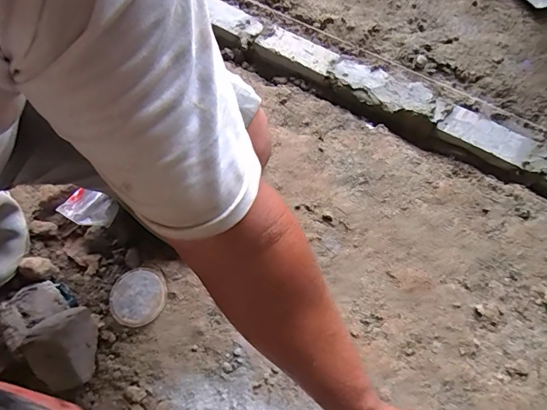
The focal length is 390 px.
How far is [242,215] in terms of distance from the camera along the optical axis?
0.858 feet

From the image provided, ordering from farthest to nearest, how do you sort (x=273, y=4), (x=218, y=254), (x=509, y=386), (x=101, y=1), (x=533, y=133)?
(x=273, y=4), (x=533, y=133), (x=509, y=386), (x=218, y=254), (x=101, y=1)

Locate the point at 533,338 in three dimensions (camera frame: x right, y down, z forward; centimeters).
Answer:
(42.7, 21.9, 64.1)

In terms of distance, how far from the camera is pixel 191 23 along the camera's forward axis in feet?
0.659

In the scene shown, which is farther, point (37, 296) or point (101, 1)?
point (37, 296)

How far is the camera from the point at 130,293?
673mm

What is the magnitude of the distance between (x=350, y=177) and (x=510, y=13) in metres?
0.658

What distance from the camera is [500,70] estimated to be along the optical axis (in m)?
0.934

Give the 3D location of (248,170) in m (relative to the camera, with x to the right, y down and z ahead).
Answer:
(-0.017, -0.023, 0.265)

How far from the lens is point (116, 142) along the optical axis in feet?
0.680

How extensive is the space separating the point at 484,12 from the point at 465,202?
57.2 cm

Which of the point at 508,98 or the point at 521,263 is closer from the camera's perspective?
the point at 521,263

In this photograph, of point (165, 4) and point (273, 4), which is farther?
point (273, 4)

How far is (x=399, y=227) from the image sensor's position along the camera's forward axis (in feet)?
2.380

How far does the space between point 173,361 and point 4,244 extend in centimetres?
35.0

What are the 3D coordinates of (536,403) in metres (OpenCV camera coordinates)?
(0.400, 0.302, 0.593)

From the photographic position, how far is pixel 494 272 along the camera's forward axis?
69.3cm

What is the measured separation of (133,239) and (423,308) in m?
0.519

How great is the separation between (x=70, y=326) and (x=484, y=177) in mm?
808

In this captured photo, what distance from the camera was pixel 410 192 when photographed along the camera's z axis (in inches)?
30.07

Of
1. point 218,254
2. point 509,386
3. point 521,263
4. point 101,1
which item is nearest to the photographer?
point 101,1

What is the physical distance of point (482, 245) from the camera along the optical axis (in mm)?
716

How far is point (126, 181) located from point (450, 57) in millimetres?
937
